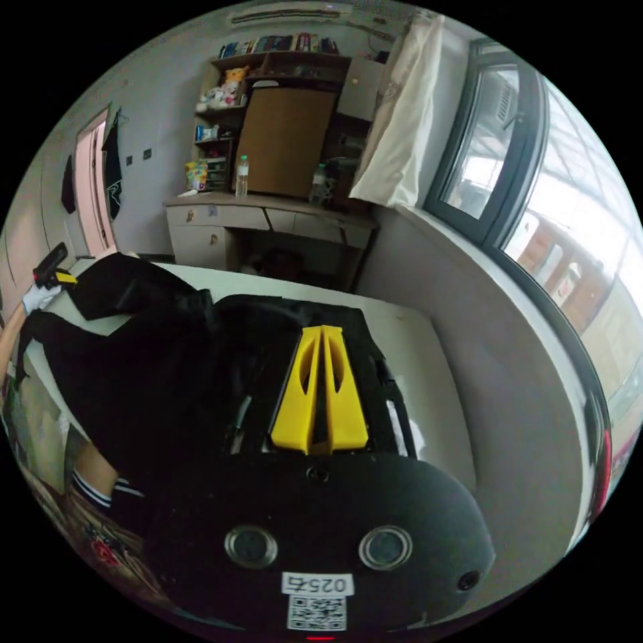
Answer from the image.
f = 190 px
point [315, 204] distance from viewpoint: 40 in
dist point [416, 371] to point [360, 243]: 38 in
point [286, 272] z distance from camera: 66 in
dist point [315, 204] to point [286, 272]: 30 in
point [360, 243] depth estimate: 43 in
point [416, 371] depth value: 14 in
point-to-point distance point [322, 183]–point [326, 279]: 42 in
